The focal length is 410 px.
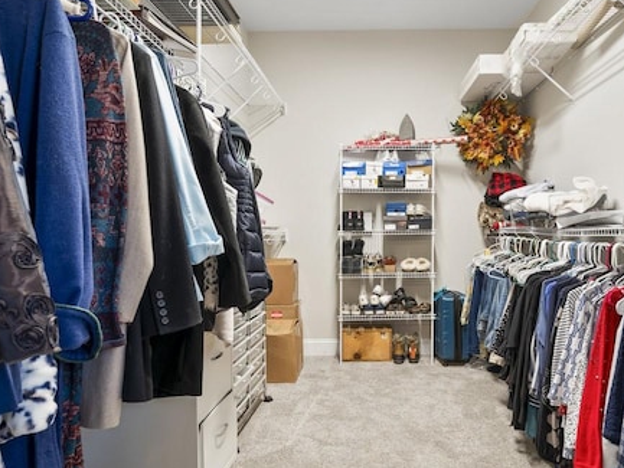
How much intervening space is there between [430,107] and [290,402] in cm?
255

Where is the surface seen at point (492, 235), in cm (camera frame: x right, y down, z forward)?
(151, 1, 328)

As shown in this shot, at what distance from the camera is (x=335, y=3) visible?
3.09m

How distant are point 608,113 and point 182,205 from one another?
84.0 inches

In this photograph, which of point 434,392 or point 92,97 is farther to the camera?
point 434,392

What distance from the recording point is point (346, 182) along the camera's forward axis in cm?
322

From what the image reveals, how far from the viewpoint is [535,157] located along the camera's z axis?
119 inches

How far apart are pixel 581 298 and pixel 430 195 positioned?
6.76 feet

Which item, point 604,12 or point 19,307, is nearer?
point 19,307

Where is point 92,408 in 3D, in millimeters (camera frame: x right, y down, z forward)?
(-454, 370, 944)

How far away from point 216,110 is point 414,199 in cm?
201

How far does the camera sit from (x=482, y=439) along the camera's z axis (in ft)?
6.37

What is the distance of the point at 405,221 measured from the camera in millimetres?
3220

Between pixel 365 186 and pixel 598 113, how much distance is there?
1633 millimetres

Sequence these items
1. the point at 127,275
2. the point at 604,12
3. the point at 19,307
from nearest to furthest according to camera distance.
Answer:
1. the point at 19,307
2. the point at 127,275
3. the point at 604,12

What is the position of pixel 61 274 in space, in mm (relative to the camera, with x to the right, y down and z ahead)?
(-382, 63, 704)

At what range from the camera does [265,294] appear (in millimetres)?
1768

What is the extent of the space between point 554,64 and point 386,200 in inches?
61.7

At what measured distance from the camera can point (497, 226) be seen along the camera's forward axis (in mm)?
3102

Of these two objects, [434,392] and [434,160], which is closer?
[434,392]

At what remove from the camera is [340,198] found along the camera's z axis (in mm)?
3274

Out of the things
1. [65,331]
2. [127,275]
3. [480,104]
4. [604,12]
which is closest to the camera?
[65,331]

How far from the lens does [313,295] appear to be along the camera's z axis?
11.7 ft
